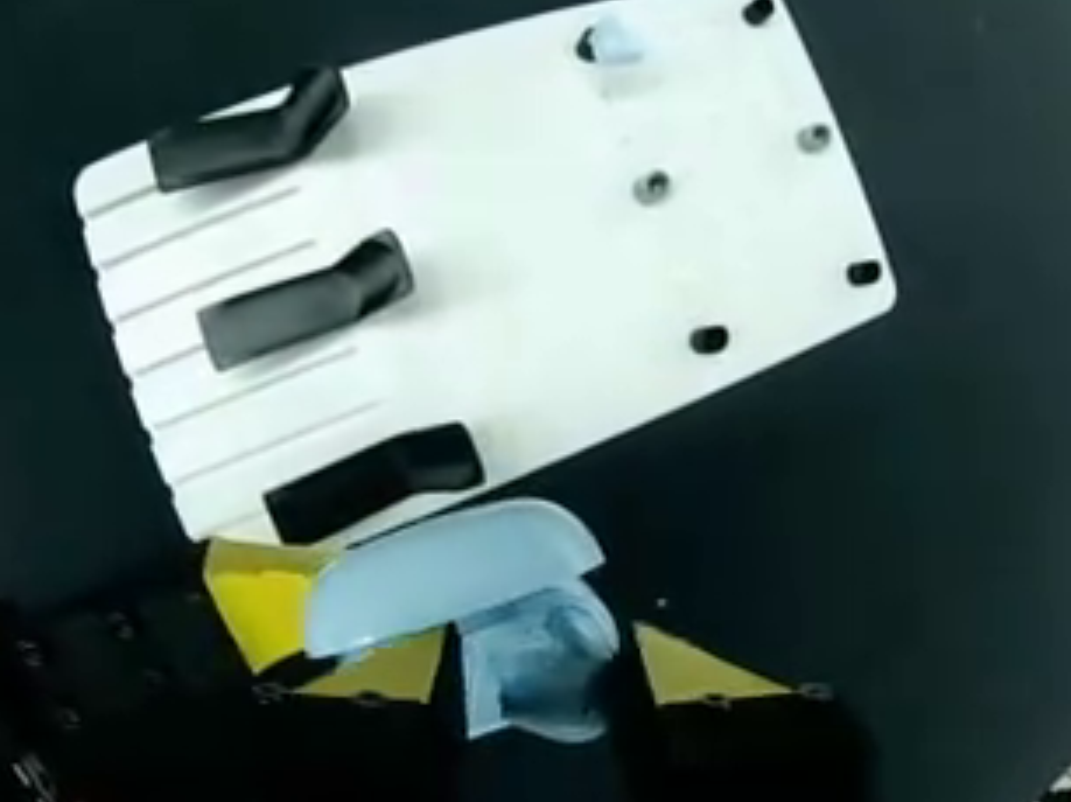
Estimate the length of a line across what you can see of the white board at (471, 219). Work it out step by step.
Real span ≈ 15.9 cm
Opposite edges: (411, 50), (557, 459)
Span in the image = √((557 − 411)² + (459 − 50)²) = 434 px
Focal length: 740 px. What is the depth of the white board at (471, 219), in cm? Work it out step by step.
Depth = focal length × real span / span in the image = 740 × 15.9 / 434 = 27.1 cm
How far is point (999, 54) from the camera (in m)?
0.334
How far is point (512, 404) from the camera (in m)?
0.258
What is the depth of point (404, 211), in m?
0.251
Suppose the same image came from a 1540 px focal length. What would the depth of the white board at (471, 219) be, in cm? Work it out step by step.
Depth = focal length × real span / span in the image = 1540 × 15.9 / 434 = 56.4 cm
